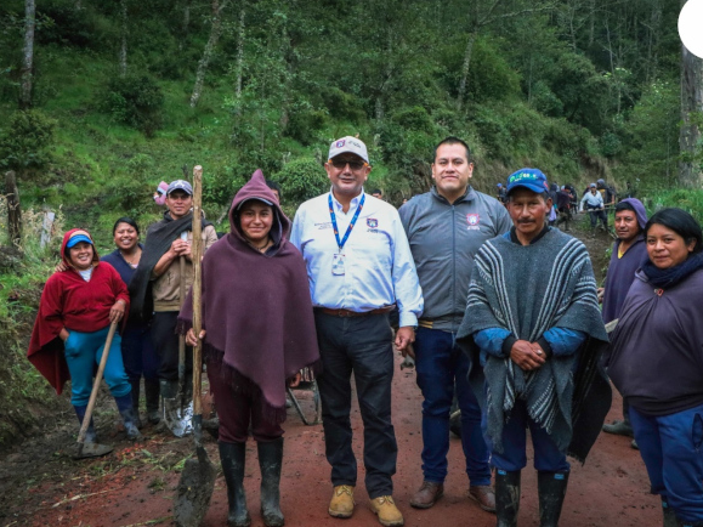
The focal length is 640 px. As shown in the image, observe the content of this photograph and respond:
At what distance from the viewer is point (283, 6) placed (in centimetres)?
1931

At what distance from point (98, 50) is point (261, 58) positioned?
9.51 meters

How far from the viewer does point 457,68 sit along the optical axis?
29.8 meters

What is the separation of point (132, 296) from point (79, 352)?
0.63 m

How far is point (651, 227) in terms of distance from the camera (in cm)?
326

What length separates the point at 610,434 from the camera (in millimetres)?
5690

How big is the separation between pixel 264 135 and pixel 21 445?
11.0 m

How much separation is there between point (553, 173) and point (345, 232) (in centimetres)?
3067

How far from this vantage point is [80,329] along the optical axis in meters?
5.25

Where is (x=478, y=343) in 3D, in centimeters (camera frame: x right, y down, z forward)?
(67, 41, 335)

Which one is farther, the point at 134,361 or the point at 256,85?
the point at 256,85

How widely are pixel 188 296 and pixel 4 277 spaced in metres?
4.93

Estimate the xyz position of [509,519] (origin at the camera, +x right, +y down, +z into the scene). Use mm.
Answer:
(840, 1359, 3419)

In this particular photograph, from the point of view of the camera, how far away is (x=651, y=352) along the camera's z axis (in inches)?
126

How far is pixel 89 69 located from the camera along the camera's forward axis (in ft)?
69.6

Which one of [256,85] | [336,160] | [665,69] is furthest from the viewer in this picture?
[665,69]

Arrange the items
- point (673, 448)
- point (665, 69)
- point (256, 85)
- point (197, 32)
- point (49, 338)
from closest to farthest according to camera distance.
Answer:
point (673, 448), point (49, 338), point (256, 85), point (197, 32), point (665, 69)

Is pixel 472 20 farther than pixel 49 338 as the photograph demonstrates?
Yes

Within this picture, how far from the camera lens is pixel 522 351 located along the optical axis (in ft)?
10.6

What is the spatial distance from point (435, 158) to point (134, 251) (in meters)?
3.25

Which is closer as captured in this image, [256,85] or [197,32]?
[256,85]

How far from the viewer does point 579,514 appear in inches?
161

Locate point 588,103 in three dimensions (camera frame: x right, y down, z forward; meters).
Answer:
(14.16, -9.55, 38.37)
